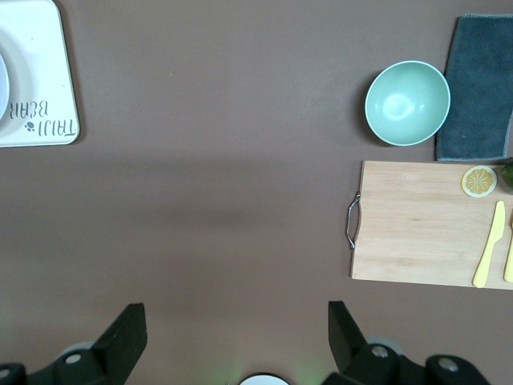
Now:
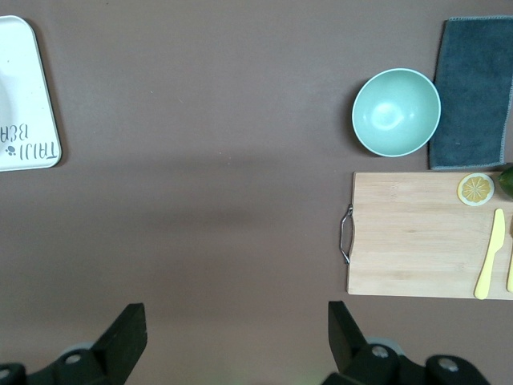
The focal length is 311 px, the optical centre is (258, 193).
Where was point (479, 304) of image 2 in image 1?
[477, 292]
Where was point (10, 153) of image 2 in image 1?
[28, 129]
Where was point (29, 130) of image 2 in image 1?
[49, 107]
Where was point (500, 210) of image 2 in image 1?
[501, 202]
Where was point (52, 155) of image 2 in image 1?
[70, 132]
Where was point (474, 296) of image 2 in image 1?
[472, 284]
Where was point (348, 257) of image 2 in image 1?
[353, 243]
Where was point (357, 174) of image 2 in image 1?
[366, 162]
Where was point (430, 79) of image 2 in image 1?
[442, 72]
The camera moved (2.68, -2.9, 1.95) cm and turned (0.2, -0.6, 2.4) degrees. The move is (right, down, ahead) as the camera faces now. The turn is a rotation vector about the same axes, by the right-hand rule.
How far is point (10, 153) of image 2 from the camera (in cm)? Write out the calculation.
Same point in image 1: (28, 129)
Lens distortion: small
Without the rotation = (28, 129) rotated by (-0.2, 0.6, -2.4) degrees = (31, 140)
Shift in x = 31 − 10 = 21 px
Pixels from centre = 31 − 258 = -227 px
Depth = (focal length × move right − pixels from centre × move ahead) ÷ shift = (311 × 2.68 − (-227) × 1.95) ÷ 21 = (833.48 − (-442.65)) ÷ 21 = 1276.13 ÷ 21 = 60.8 cm
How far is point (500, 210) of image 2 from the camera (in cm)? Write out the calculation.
Same point in image 1: (501, 202)
Lens distortion: small
Without the rotation = (501, 202) rotated by (-0.2, 0.6, -2.4) degrees = (506, 193)
Shift in y = 193 − 210 = -17 px
Pixels from centre = 193 − 193 = 0 px
Depth = (focal length × move down − pixels from centre × move ahead) ÷ shift = (311 × (-2.9) − 0 × 1.95) ÷ (-17) = (-901.9 − 0) ÷ (-17) = -901.9 ÷ (-17) = 53.1 cm
